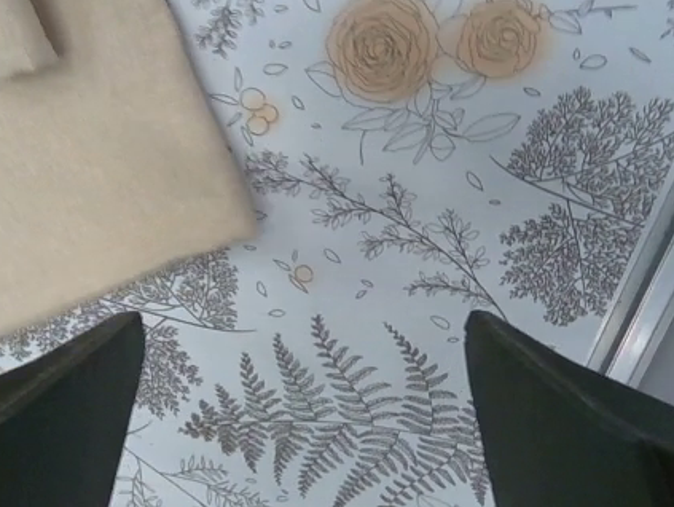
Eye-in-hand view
Estimate the camera's range to pixel (641, 188). Round it. About 9 inches from the camera.
Distance from camera to pixel (411, 35): does it exceed 6 inches? yes
What's the distance to pixel (560, 506) from the camera position? Round it. About 4 inches.
Quick one: depth of pixel (196, 332)? Round it. I'd say 11 inches.
depth from camera for pixel (360, 298)
Round it. Estimated at 10 inches.
Find the depth of pixel (493, 152). Round it. Roughly 9 inches from the viewpoint.
Depth to pixel (411, 176), please. Round it. Approximately 9 inches.
